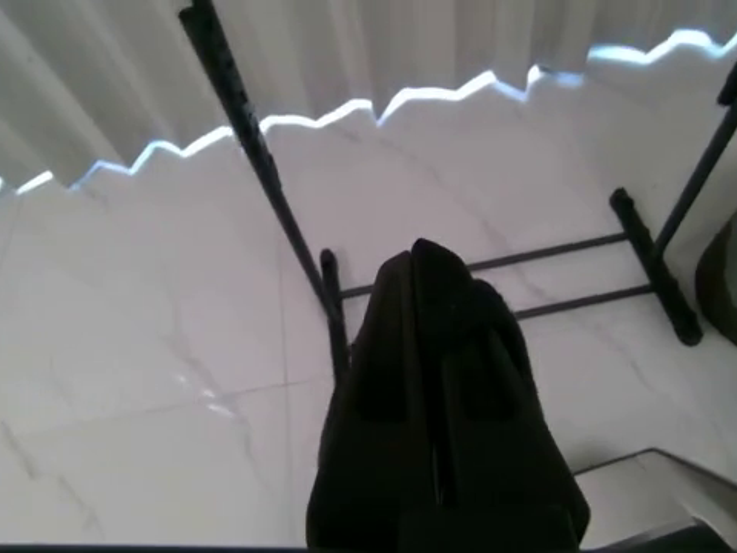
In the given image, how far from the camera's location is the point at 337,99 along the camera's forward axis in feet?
4.662

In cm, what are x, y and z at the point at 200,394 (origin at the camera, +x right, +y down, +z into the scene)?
(-36.4, 25.6, 108.7)

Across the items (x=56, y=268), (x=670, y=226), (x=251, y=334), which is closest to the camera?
(x=670, y=226)

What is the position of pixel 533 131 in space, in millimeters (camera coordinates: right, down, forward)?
(451, -396, 1363)

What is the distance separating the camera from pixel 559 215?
1.214m

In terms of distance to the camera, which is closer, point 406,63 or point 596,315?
point 596,315

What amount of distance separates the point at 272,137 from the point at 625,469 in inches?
47.43

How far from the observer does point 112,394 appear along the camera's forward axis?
1.109 metres

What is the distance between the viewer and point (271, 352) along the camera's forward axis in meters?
1.118

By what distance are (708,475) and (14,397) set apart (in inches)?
52.93

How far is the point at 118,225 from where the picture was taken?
136.5cm

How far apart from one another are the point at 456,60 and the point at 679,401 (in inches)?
38.71

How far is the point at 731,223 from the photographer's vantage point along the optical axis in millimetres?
948

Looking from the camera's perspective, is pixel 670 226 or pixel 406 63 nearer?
pixel 670 226

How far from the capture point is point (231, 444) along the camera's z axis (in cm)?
101.9

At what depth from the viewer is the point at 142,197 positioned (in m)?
1.403

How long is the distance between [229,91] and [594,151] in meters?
1.050

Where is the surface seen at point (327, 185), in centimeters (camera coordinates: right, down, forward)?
(-10.9, -24.6, 135.5)

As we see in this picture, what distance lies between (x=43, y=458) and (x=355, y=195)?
92.3 cm

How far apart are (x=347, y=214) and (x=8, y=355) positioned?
0.886 m

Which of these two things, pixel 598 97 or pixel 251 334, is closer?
pixel 251 334

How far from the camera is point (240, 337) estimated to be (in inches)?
45.21

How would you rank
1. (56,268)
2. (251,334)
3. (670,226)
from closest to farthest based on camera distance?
(670,226), (251,334), (56,268)
